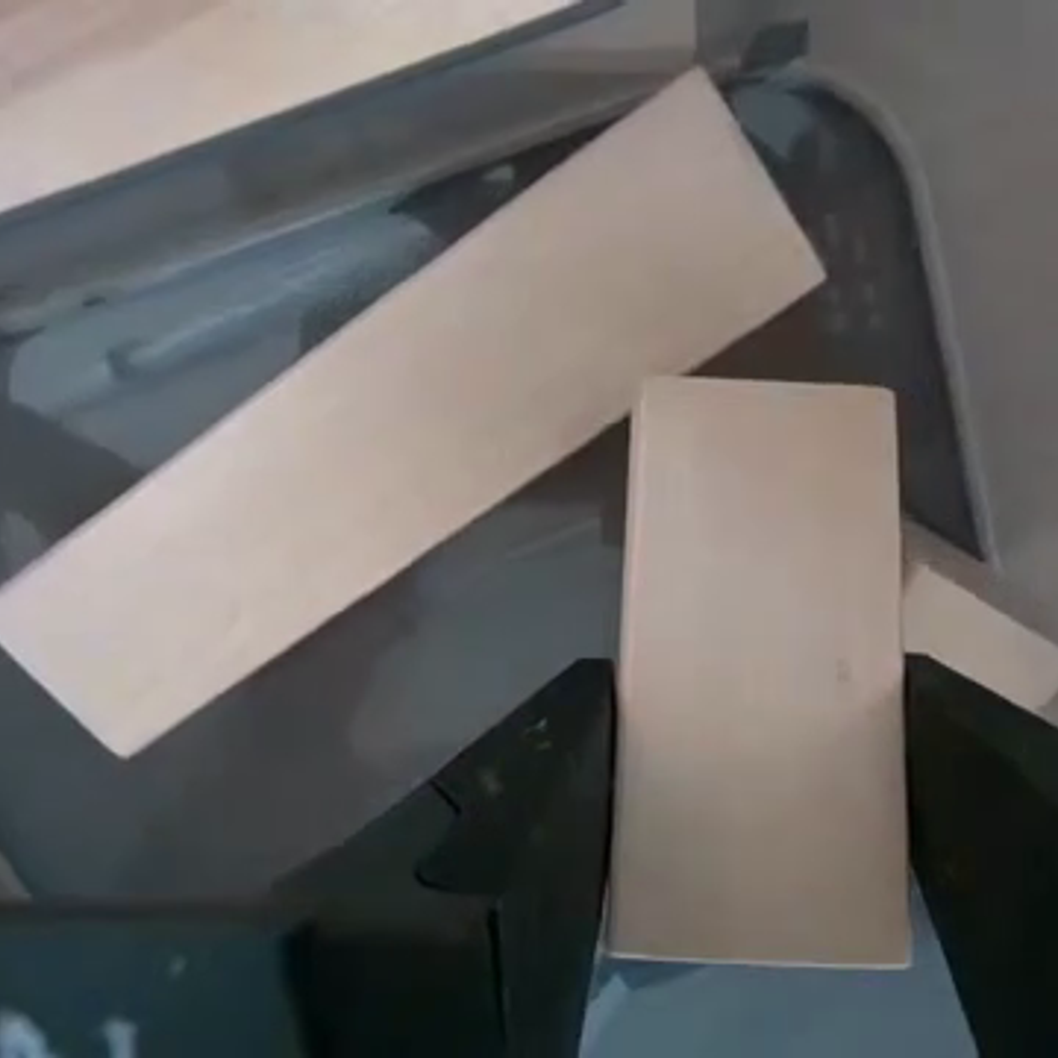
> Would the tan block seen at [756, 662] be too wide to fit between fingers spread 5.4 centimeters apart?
no
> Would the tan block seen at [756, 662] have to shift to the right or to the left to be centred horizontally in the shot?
left
